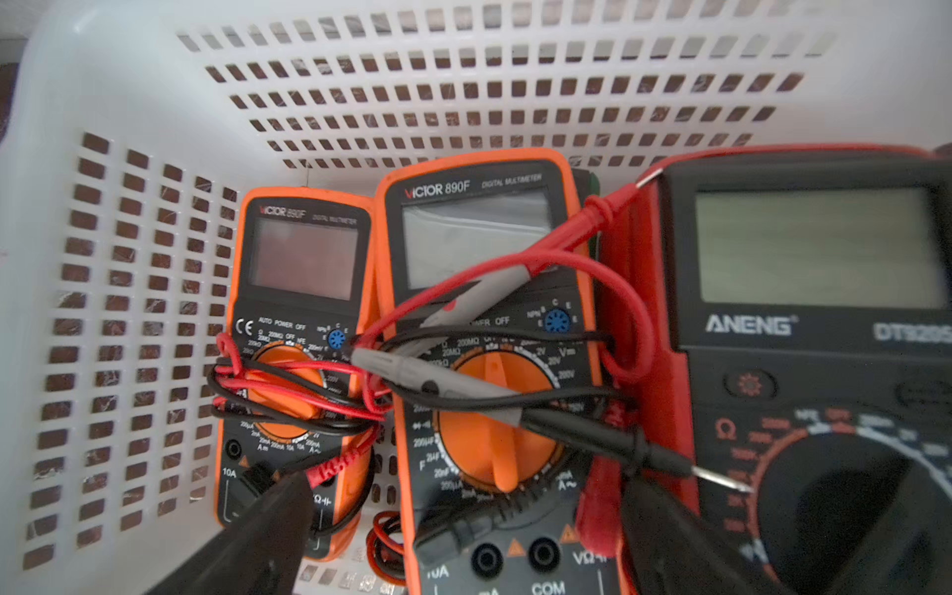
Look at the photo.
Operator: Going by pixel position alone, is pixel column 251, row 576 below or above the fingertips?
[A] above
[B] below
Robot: B
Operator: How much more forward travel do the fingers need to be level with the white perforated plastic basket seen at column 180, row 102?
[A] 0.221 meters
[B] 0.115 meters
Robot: B
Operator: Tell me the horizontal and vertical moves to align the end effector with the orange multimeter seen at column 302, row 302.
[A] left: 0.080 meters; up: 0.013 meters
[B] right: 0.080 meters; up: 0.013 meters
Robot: A
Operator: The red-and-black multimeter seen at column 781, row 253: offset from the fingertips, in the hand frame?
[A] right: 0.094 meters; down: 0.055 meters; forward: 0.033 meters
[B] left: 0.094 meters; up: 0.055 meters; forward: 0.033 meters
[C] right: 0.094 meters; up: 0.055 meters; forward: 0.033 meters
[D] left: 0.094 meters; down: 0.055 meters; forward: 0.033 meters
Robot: C
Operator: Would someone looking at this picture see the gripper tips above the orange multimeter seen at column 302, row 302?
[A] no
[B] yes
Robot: A
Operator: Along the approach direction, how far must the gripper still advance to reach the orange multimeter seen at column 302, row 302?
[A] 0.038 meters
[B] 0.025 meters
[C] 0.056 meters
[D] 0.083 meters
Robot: D
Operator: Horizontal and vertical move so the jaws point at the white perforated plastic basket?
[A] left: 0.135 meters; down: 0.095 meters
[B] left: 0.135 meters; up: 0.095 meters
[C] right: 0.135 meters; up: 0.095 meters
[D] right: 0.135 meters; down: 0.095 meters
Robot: B
